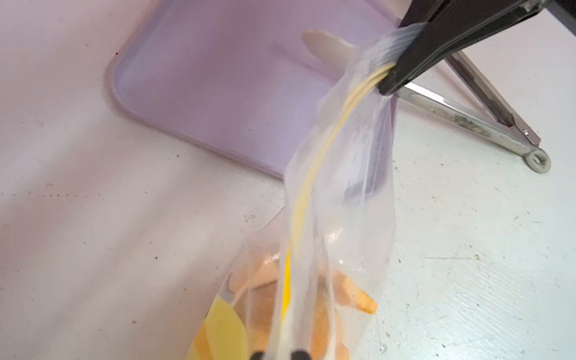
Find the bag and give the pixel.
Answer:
[339, 185]

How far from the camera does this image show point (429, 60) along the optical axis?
18.8 cm

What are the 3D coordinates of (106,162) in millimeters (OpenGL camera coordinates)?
(-124, 12, -287)

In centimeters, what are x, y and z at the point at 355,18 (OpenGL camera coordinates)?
(7.0, 15.7, -42.8)

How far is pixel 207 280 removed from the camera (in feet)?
0.882

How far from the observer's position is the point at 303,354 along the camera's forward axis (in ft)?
0.310

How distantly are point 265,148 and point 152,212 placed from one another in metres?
0.095

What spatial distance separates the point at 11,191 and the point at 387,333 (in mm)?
252

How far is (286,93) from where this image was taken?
35.7 centimetres

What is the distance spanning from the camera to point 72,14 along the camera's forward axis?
1.113 feet

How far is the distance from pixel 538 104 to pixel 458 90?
9.3 cm

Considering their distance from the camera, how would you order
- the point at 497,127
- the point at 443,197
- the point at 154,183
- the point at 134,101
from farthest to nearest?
the point at 497,127 → the point at 443,197 → the point at 134,101 → the point at 154,183

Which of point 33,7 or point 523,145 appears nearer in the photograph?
point 33,7

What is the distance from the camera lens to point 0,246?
0.811 feet

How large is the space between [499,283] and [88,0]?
15.47 inches

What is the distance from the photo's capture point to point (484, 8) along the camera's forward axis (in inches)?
6.49

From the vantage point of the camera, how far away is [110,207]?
0.898ft

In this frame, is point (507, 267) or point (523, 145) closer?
point (507, 267)
